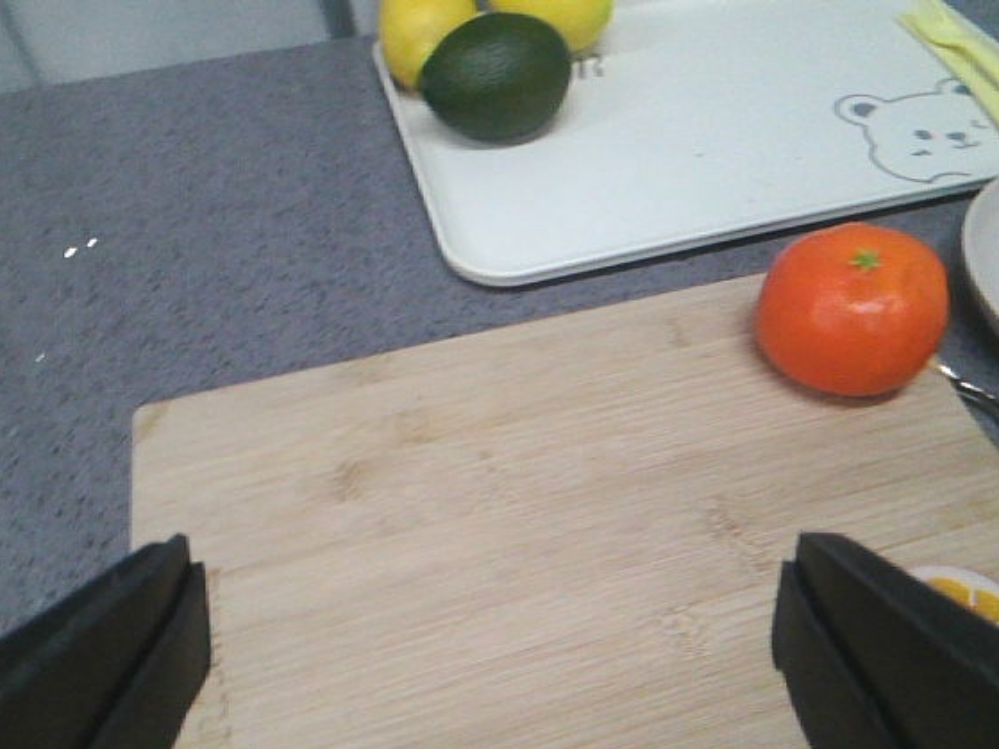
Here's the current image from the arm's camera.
1. If someone looked at this image through the back of the sheet, on which side of the orange at (855,308) would they see the dark green fruit at (495,75), right or left?
right
2. Looking from the camera, where would a wedge on the orange at (855,308) stop it from drifting sideways into the dark green fruit at (495,75), left or right?
left
